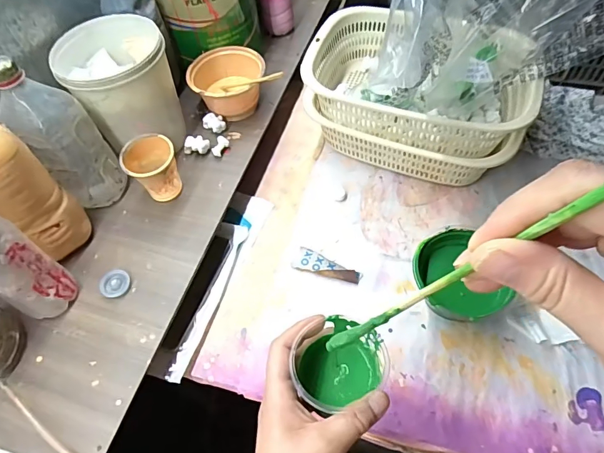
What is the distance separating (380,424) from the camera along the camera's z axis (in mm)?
458

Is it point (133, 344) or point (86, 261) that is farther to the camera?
point (86, 261)

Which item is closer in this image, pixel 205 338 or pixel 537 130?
pixel 205 338

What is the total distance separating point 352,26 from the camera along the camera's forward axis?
650 mm

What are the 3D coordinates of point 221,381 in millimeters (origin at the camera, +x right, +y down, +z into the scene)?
(-96, 183, 499)

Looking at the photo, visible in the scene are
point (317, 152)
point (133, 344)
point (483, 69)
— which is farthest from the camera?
point (317, 152)

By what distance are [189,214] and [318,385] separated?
0.333 m

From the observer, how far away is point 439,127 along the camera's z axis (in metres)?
0.535

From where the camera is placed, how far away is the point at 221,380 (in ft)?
1.637

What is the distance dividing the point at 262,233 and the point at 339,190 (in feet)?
0.433

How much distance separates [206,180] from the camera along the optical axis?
23.47 inches

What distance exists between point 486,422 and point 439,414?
4.8 cm

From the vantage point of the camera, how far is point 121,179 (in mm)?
573

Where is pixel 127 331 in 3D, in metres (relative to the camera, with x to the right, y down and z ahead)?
(-0.196, 0.118, 0.475)

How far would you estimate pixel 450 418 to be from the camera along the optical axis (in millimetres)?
454

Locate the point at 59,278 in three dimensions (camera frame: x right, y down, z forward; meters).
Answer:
(-0.274, 0.059, 0.478)

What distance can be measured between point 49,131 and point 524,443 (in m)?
0.608

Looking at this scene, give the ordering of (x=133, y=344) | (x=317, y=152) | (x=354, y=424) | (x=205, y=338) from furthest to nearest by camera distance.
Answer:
(x=317, y=152) > (x=205, y=338) > (x=133, y=344) > (x=354, y=424)

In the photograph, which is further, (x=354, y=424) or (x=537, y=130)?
(x=537, y=130)

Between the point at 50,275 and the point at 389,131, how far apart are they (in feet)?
1.467

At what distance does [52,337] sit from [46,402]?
0.071m

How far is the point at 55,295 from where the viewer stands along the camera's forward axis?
1.550ft

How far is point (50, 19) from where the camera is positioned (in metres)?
0.528
